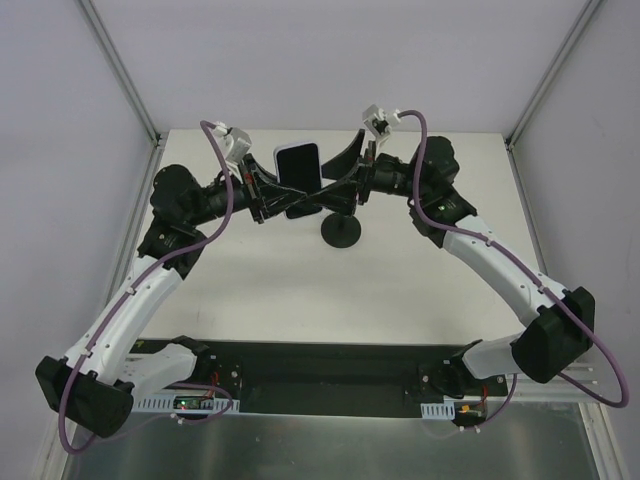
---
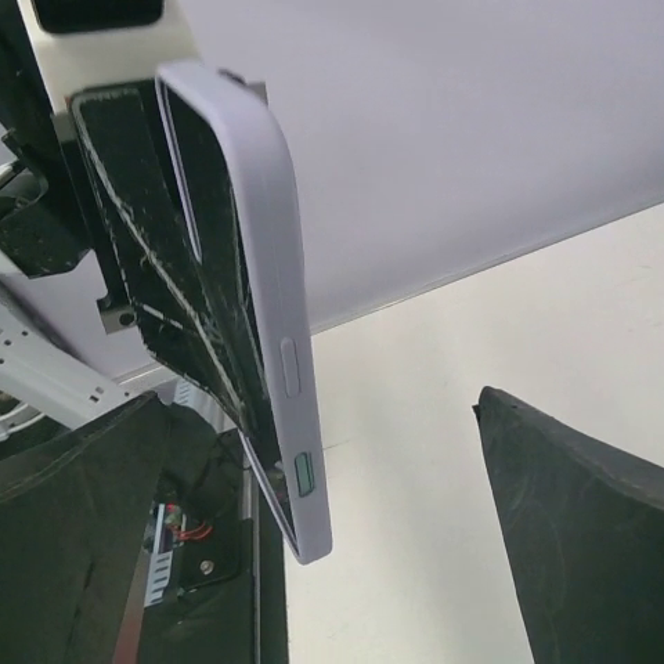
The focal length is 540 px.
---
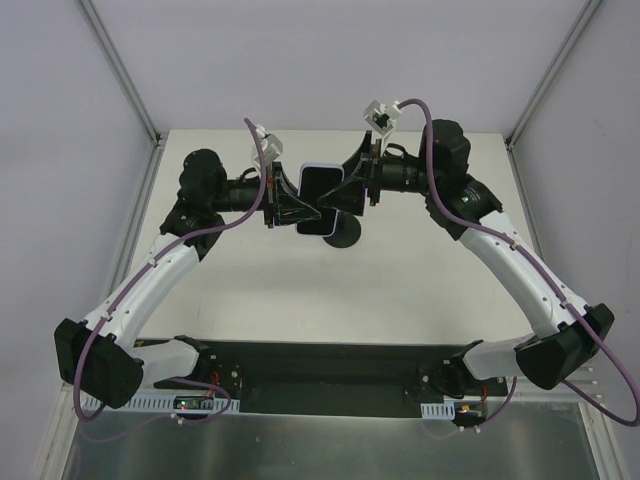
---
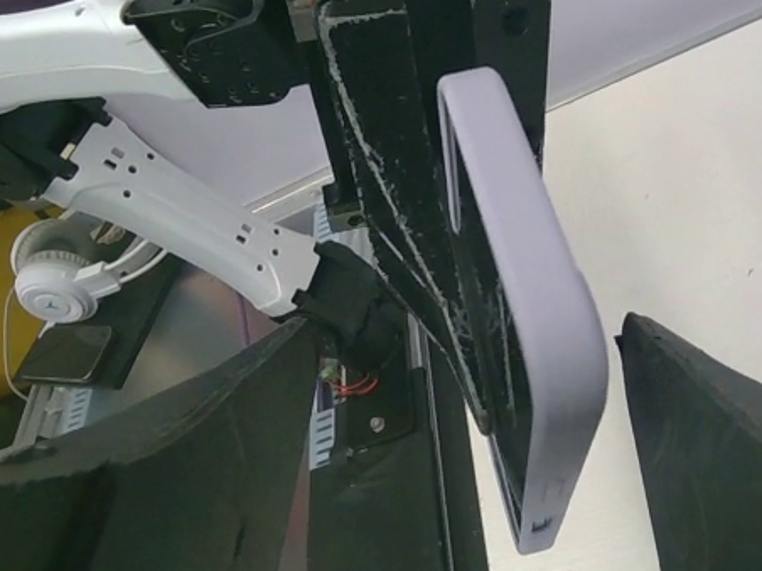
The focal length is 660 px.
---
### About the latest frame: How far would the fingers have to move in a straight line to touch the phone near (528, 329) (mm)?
about 53 mm

